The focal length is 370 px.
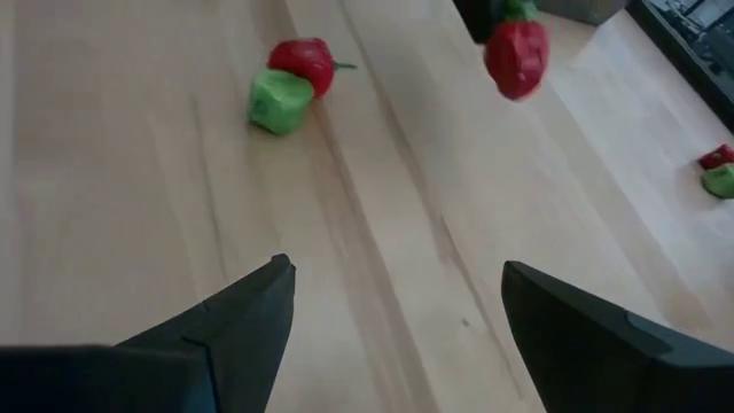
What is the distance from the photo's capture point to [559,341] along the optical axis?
3.17 inches

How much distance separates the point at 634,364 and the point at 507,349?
136mm

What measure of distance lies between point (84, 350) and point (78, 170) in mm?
153

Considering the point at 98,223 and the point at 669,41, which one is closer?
the point at 98,223

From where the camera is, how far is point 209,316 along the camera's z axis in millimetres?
67

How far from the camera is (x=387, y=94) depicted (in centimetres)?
24.8

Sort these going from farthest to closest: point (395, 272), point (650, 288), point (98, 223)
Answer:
point (650, 288)
point (395, 272)
point (98, 223)

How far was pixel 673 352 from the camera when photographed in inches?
2.35

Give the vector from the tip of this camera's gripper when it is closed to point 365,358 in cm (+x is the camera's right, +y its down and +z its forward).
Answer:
(-1.2, 4.6, 5.0)

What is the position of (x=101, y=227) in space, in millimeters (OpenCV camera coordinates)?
(-106, 7, 145)

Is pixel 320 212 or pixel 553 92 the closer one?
pixel 320 212

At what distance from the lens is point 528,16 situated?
181 mm

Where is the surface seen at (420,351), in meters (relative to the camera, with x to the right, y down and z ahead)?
(0.023, 0.065, 0.170)

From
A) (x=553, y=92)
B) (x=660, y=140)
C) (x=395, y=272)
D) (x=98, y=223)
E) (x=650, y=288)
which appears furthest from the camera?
(x=660, y=140)

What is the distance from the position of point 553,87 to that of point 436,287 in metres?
0.252

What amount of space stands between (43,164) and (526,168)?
0.891ft

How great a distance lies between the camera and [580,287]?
229 mm

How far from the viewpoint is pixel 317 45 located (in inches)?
8.17

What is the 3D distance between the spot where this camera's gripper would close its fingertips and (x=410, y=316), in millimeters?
75

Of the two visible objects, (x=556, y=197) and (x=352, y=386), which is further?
(x=556, y=197)

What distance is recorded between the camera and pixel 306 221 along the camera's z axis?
0.590 feet

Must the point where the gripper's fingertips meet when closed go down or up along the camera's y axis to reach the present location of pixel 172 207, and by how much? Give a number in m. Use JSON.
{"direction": "up", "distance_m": 0.019}

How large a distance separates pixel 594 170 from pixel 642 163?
0.077 metres

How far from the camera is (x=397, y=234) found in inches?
7.71

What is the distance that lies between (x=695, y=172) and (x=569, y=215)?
21.9 centimetres

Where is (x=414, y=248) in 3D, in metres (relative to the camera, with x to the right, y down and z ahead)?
(0.024, 0.021, 0.196)

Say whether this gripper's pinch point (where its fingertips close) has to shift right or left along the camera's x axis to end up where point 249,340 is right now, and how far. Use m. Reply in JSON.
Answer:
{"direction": "left", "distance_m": 0.034}
